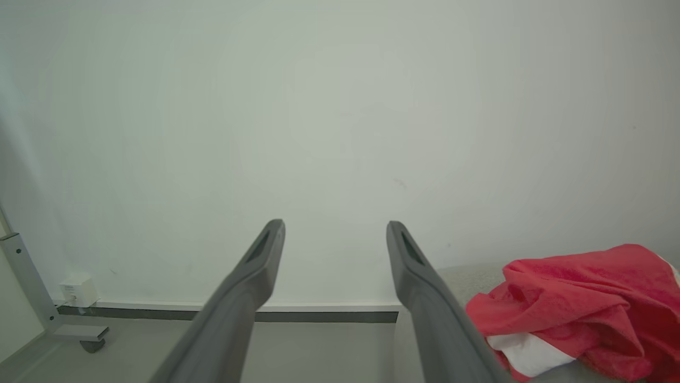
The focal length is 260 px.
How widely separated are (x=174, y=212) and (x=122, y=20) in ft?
1.541

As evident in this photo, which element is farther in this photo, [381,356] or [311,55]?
[381,356]

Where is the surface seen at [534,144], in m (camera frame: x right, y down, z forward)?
(0.455, -0.155, 0.582)

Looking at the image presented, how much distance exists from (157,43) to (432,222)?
2.575 ft

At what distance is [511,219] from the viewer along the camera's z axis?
649 mm

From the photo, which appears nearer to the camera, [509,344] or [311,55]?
[509,344]

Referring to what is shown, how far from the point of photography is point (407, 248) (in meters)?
0.094

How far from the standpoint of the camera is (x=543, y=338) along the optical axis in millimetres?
232

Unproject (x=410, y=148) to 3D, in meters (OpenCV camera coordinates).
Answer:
(0.171, -0.151, 0.610)

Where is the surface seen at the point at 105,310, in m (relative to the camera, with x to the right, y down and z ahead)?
(-0.777, 0.331, 0.840)

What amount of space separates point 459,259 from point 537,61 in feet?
1.604

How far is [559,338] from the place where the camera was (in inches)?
8.89

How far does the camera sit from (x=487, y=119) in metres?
0.573

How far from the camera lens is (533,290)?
240 mm

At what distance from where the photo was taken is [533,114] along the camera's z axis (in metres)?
0.560

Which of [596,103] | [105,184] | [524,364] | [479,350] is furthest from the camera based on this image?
[105,184]

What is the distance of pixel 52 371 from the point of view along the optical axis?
0.669m

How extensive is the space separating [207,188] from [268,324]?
0.455m

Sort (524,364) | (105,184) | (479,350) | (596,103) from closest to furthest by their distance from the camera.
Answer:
(479,350) → (524,364) → (596,103) → (105,184)

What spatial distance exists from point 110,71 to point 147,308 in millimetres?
696

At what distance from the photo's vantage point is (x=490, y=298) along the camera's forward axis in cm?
32.0

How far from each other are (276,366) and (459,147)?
715 millimetres

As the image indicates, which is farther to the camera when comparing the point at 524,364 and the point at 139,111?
the point at 139,111
